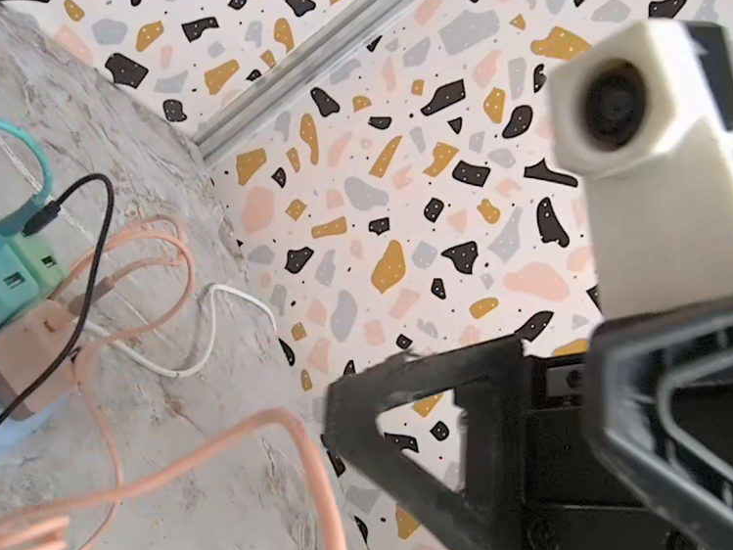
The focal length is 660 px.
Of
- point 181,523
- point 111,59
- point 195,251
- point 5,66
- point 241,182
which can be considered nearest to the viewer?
point 181,523

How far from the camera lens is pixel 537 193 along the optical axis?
827 millimetres

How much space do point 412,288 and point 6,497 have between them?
0.581m

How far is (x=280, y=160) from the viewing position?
0.922 m

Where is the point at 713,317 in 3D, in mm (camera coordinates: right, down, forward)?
(60, 8, 118)

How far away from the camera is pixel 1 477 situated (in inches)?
12.85

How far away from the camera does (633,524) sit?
17.0cm

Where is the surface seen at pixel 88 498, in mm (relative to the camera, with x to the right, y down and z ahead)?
(-166, 125, 368)

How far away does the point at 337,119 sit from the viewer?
2.991 feet

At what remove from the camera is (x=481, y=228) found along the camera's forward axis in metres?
0.836

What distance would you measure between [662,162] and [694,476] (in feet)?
0.343

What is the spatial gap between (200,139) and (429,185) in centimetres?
32.4

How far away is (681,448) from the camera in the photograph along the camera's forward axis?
0.107 m

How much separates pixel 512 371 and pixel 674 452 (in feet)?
0.318

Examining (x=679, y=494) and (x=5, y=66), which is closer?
(x=679, y=494)

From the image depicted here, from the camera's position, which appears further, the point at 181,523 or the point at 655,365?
the point at 181,523

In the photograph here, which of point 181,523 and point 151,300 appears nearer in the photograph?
point 181,523

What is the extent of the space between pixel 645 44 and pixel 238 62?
758 mm

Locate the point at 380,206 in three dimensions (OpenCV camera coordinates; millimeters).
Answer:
(14, -76, 875)

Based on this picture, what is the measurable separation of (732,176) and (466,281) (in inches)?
25.47

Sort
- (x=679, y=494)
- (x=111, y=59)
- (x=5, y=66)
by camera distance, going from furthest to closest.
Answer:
(x=111, y=59)
(x=5, y=66)
(x=679, y=494)

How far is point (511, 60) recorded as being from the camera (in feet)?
2.845

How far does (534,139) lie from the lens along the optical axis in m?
0.841
